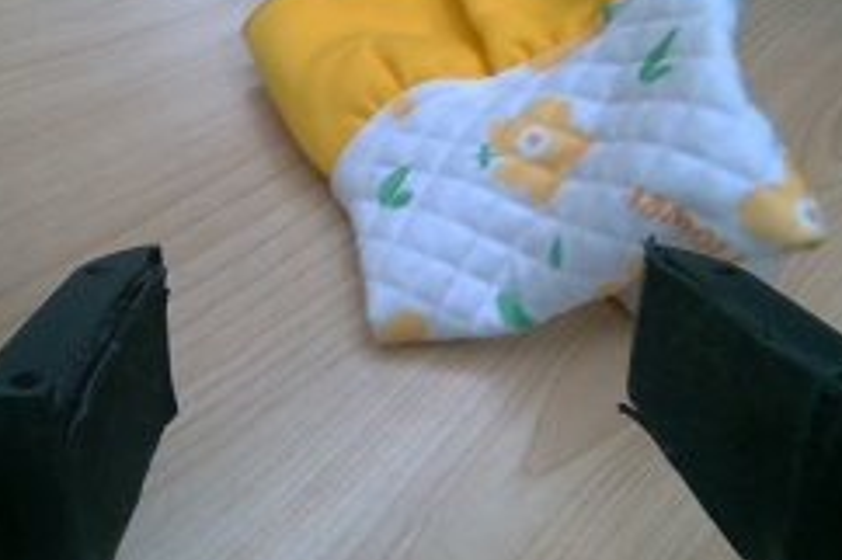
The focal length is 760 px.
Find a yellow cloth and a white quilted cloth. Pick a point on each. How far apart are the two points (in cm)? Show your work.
Yellow cloth: at (401, 19), depth ≈ 25.7 cm
White quilted cloth: at (509, 175), depth ≈ 20.7 cm
Offset across the image ≈ 6.3 cm
Depth offset = 25.7 - 20.7 = 5.0 cm
Distance = sqrt(offset across the image^2 + depth offset^2) = sqrt(6.3^2 + 5.0^2) = 8.0 cm
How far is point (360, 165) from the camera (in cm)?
22.7
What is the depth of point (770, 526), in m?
0.075
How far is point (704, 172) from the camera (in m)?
0.170
